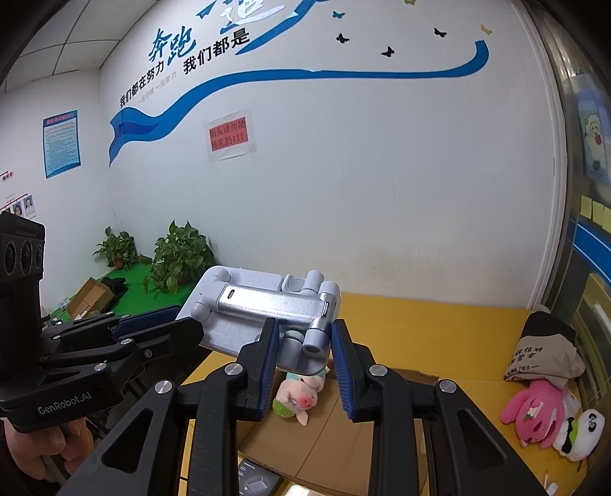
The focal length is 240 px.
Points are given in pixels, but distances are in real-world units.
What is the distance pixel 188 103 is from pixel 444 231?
4.717ft

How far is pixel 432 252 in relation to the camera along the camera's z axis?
839 millimetres

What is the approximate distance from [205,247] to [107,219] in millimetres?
1702

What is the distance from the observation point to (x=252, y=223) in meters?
1.15

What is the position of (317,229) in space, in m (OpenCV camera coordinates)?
(0.063, -0.150, 1.020)

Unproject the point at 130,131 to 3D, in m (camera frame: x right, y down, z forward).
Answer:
(-1.381, -1.062, 1.275)

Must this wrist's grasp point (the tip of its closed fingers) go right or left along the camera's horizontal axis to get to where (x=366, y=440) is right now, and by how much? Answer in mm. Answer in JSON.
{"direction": "right", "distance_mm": 156}

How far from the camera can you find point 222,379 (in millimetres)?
71

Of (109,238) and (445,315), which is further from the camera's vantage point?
(109,238)

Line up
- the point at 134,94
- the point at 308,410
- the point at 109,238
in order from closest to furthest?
the point at 308,410
the point at 134,94
the point at 109,238

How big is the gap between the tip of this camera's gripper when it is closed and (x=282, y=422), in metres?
0.56

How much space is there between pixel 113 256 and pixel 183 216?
1.29m

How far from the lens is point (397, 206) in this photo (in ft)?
2.73

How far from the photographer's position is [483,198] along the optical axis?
0.66 metres

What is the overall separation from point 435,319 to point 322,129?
0.88m

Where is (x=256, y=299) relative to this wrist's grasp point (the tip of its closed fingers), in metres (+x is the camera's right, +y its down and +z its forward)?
(-0.030, -0.014, 0.015)

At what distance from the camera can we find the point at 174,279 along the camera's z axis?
1.20 meters

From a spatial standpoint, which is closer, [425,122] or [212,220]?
[425,122]

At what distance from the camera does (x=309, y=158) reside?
89.6 cm

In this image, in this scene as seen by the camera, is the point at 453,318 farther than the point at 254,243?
No

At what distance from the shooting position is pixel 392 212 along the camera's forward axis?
0.85m

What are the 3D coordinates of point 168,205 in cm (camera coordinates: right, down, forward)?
(-91.9, -40.1, 139.3)

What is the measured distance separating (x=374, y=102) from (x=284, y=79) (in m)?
0.39

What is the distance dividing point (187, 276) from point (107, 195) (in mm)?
1730

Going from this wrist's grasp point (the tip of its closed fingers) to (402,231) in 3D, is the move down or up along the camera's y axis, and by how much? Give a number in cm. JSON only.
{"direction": "up", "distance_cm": 16.2}

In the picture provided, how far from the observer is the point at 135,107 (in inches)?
45.47

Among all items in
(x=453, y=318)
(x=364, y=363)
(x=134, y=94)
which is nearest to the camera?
(x=364, y=363)
